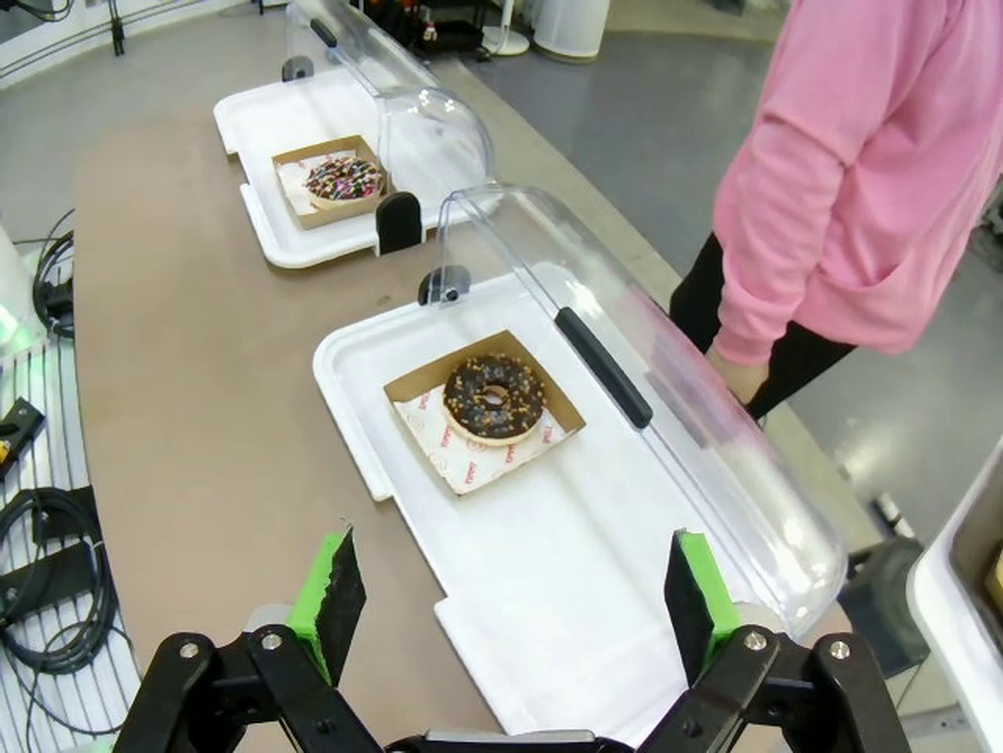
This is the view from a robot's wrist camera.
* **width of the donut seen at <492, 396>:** 92 millimetres
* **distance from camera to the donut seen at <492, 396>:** 522 millimetres
